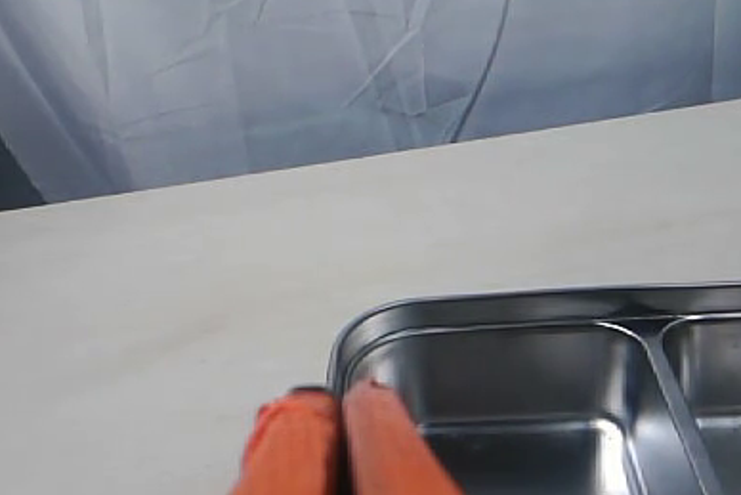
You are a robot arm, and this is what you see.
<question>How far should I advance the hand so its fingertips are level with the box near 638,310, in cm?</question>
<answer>26.1</answer>
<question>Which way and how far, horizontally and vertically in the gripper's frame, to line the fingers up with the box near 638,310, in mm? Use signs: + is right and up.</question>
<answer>(130, -110)</answer>
